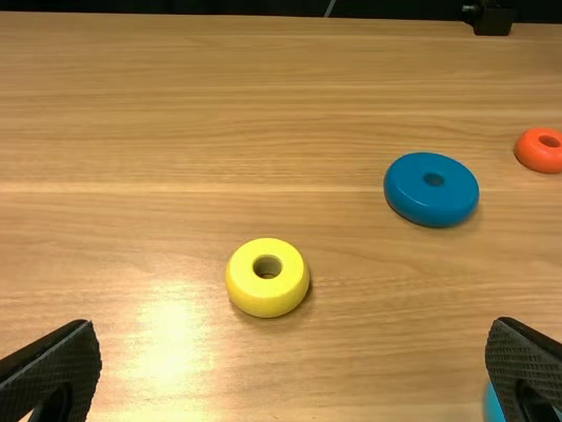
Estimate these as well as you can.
For this photo, is the point at (114,344) or the point at (314,212) closer to the camera? point at (114,344)
How much distance separates the camera from the point at (545,9)? In centimetres, please. Roughly is fine. Number only. 57
Does the gap between the lens and the point at (542,287) exceed 10cm? Yes.
How far back is the point at (332,216) relative to the point at (352,310), as seen by the camera? In centimetres, please. Roughly is fine. Number only. 5
